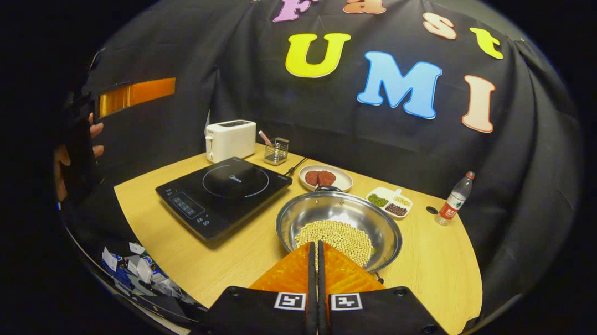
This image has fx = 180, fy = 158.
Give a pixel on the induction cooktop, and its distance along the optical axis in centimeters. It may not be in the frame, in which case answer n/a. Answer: (x=225, y=190), 43.0cm
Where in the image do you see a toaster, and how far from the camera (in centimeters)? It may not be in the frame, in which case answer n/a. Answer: (x=230, y=139), 64.8cm
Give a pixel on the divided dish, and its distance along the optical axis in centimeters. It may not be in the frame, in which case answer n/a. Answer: (x=389, y=201), 56.1cm
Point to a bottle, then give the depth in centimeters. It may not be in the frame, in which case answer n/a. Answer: (x=454, y=199), 40.6cm
